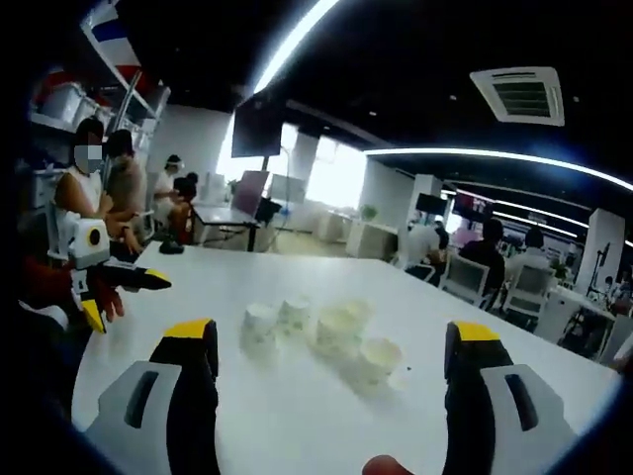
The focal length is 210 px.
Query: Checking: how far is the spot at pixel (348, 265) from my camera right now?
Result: The spot at pixel (348, 265) sits about 0.989 m away.
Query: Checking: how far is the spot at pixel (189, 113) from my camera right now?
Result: The spot at pixel (189, 113) sits about 3.397 m away.
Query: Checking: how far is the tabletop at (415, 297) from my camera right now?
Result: The tabletop at (415, 297) sits about 0.738 m away.
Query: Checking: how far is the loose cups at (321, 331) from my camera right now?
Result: The loose cups at (321, 331) sits about 0.339 m away.
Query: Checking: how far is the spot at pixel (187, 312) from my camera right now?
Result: The spot at pixel (187, 312) sits about 0.346 m away.
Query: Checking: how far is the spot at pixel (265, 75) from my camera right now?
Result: The spot at pixel (265, 75) sits about 2.208 m away.
